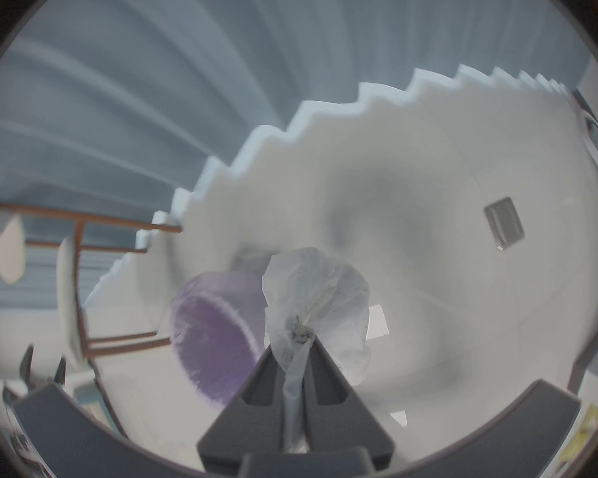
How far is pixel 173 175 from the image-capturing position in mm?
488

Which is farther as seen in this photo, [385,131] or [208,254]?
[208,254]

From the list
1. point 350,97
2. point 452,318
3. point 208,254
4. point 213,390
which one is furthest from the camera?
point 208,254

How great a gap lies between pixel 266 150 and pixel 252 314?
0.495 meters

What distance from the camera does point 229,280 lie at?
0.281 metres

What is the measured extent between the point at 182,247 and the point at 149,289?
0.365 metres

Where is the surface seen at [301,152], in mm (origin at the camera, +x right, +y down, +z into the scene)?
(6, -255, 492)

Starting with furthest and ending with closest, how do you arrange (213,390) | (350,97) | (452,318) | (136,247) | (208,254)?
(136,247), (208,254), (350,97), (452,318), (213,390)

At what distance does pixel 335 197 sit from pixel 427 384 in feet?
1.800

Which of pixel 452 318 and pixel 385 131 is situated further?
pixel 385 131

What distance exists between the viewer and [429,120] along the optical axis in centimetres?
36.9

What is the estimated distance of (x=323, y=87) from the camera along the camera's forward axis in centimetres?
39.9

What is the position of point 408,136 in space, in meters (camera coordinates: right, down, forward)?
(0.291, -0.275, 0.389)

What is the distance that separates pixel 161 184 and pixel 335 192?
64.0cm

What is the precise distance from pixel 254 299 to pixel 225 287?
1.95 inches

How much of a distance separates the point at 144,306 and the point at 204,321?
2.481 ft

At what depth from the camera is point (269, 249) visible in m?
0.494

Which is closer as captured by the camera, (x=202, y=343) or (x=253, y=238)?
(x=202, y=343)

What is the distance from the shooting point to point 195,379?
25.6 cm

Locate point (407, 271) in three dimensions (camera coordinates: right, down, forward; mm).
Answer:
(253, 73, 368)

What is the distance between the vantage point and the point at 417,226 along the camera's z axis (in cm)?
37.0

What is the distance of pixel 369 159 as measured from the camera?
423 mm

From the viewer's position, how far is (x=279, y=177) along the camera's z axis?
1.662ft
